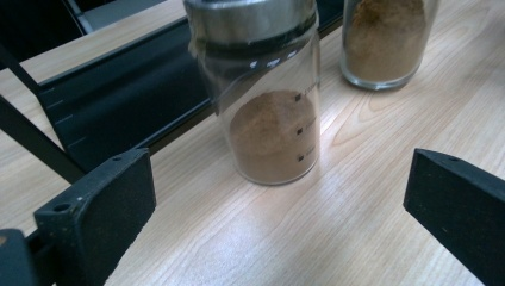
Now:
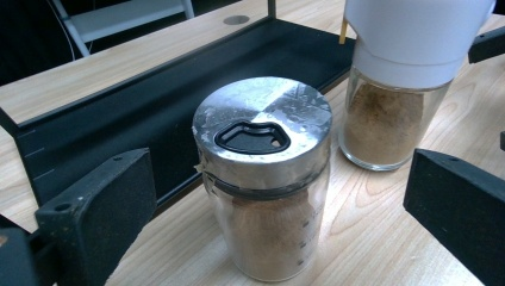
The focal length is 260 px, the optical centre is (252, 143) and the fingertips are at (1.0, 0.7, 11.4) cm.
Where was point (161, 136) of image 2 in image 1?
[169, 81]
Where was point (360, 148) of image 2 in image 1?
[361, 64]
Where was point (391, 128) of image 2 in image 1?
[390, 38]
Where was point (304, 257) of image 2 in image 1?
[304, 152]
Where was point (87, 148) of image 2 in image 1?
[101, 97]
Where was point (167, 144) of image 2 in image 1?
[175, 86]
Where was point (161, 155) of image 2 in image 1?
[170, 95]
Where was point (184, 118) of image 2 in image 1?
[188, 65]
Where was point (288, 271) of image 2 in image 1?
[290, 169]
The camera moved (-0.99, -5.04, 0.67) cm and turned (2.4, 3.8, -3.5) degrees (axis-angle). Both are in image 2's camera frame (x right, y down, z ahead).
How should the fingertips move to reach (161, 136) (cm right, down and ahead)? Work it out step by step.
Same point in image 1: (169, 81)
Lens distortion: small
With the camera's turn undone = (169, 81) rotated by (-2.4, -3.8, 3.5) degrees = (154, 86)
Shift in y = 86 - 136 = -50 px
Pixels from centre = 86 - 143 = -57 px
Depth = (focal length * move down - pixels from centre * move ahead) / shift = (260 * (-5.04) - (-57) * 0.67) / (-50) = (-1310.4 - (-38.19)) / (-50) = -1272.21 / (-50) = 25.4 cm
Right of the camera = (x - centre x) * depth / focal length = (161 - 252) * 25.4 / 260 = -8.9 cm
Down from the camera = (y - centre y) * depth / focal length = (136 - 143) * 25.4 / 260 = -0.7 cm
From the fingertips = (right, down, depth) - fingertips = (-8.9, -0.7, 25.4) - (1.0, 0.7, 11.4) = (-9.9, -1.4, 14.0) cm
Between the fingers? no
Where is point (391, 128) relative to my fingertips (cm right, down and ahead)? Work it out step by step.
Same point in image 1: (390, 38)
Lens distortion: small
With the camera's turn undone = (390, 38) rotated by (-2.4, -3.8, 3.5) degrees = (372, 61)
Shift in y = 61 - 128 = -67 px
Pixels from centre = 61 - 143 = -82 px
Depth = (focal length * move down - pixels from centre * move ahead) / shift = (260 * (-5.04) - (-82) * 0.67) / (-67) = (-1310.4 - (-54.94)) / (-67) = -1255.46 / (-67) = 18.7 cm
Right of the camera = (x - centre x) * depth / focal length = (391 - 252) * 18.7 / 260 = 10.0 cm
Down from the camera = (y - centre y) * depth / focal length = (128 - 143) * 18.7 / 260 = -1.1 cm
From the fingertips = (right, down, depth) - fingertips = (10.0, -1.1, 18.7) - (1.0, 0.7, 11.4) = (9.0, -1.8, 7.3) cm
Between the fingers? no
